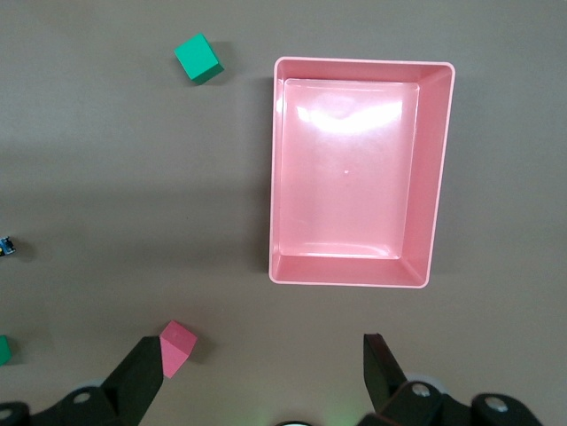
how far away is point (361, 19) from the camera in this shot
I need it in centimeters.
52.7 centimeters.

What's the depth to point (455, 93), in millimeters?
548 millimeters.

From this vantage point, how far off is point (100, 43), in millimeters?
542 millimeters.

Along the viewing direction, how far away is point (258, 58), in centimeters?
54.2 centimeters.

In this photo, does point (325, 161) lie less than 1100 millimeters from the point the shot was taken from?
Yes.

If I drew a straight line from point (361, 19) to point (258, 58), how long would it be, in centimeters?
17.1 centimeters.

